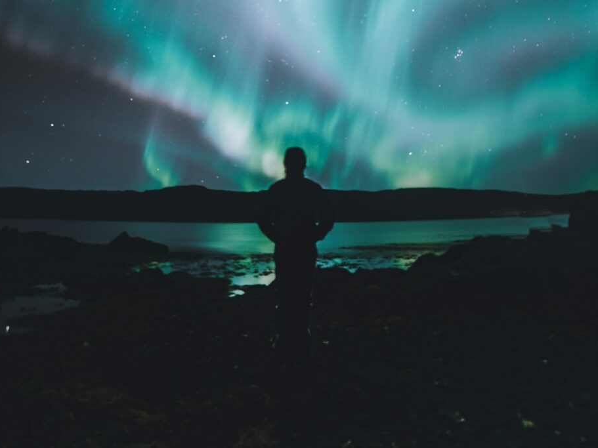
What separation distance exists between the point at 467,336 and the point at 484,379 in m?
2.61

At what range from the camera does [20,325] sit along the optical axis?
1141 centimetres

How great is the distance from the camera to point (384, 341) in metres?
8.59

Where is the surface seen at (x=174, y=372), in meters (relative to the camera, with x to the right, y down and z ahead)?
(-1.97, 2.35, 6.78)

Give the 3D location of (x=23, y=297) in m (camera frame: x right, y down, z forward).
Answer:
(-10.41, 2.78, 16.11)

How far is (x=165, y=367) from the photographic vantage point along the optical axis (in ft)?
22.8

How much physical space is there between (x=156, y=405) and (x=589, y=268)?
1111 cm

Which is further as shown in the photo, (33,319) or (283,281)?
(33,319)

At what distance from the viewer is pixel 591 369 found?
21.6ft

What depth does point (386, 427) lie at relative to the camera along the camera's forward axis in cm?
483

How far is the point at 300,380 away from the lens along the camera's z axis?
6187 millimetres

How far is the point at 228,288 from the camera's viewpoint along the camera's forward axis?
1765 centimetres

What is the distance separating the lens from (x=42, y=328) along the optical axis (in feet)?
35.7

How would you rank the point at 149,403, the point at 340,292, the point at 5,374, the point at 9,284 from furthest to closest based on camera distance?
the point at 9,284 > the point at 340,292 > the point at 5,374 > the point at 149,403

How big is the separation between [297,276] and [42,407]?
12.2 ft

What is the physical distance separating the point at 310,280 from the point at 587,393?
3.97 metres

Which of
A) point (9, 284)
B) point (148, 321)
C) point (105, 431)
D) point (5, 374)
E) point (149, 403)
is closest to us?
point (105, 431)

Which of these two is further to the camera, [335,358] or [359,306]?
[359,306]

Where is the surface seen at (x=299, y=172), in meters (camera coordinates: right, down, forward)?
(0.00, -0.83, 6.86)

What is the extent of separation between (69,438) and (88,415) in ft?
1.89

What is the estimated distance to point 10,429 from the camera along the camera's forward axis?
4.73m

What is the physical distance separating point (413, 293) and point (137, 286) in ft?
37.4

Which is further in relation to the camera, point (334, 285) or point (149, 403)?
point (334, 285)
